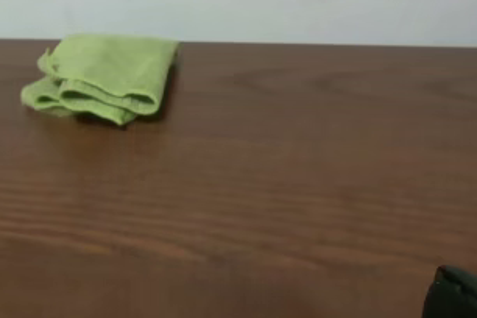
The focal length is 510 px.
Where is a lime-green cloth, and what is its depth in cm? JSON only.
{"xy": [106, 70], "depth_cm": 48.2}
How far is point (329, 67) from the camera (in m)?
0.56
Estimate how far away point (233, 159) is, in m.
0.42
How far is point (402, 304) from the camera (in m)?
0.29
